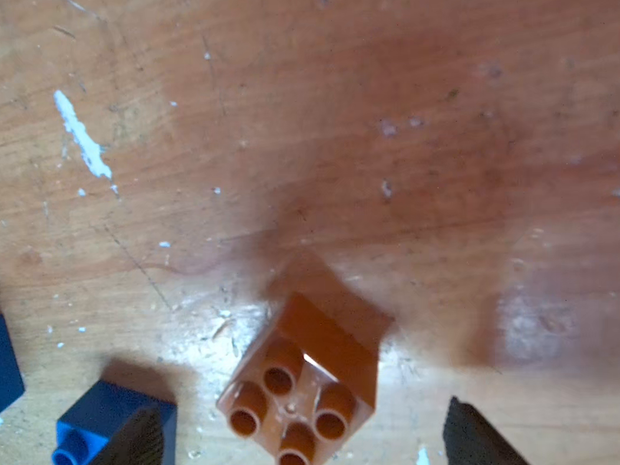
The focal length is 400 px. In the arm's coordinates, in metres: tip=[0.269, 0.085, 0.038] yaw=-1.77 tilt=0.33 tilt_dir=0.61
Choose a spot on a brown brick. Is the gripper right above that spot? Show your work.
Brown brick: pixel (297, 388)
Where the gripper would land: (310, 414)
Offset right in the picture ≈ -0.004 m
Offset up in the picture ≈ 0.005 m
Picture right, in the arm's axes = (cos(yaw), sin(yaw)) = (cos(-1.77), sin(-1.77)) = (-0.198, -0.980)
Picture up, in the arm's axes = (-sin(yaw), cos(yaw)) = (0.980, -0.198)
Move = offset right × picture right + offset up × picture up = -0.004 × (-0.198, -0.980) + 0.005 × (0.980, -0.198) = (0.006, 0.003) m
Target = tip + move = (0.269, 0.085) + (0.006, 0.003) = (0.275, 0.088) m
Distance to move = √(0.006² + 0.003²) = 0.007 m
Lined up (within 0.02 m)? 0.007 < 0.02, so yes
